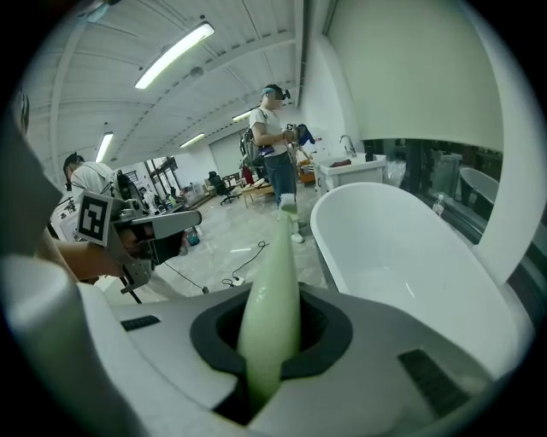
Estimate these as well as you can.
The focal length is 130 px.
<question>As seen in the photo, which lies farther from the camera: the spot at pixel (175, 202) or the spot at pixel (301, 224)?
[A] the spot at pixel (175, 202)
[B] the spot at pixel (301, 224)</question>
<answer>A</answer>
<question>Note to self: check how much farther the spot at pixel (190, 136) is from the camera than the spot at pixel (173, 124).
[A] 1.17 m
[B] 0.62 m</question>
<answer>A</answer>
<question>Could you estimate how much farther the spot at pixel (195, 136) is from the camera than the spot at pixel (349, 175)?
[A] 4.27 m
[B] 1.94 m
[C] 1.31 m
[D] 2.88 m</question>
<answer>D</answer>
<question>What is the direct line distance between the spot at pixel (195, 136) and the spot at pixel (232, 113)?
[A] 6.37 m
[B] 3.24 m
[C] 1.65 m
[D] 0.84 m</question>
<answer>C</answer>
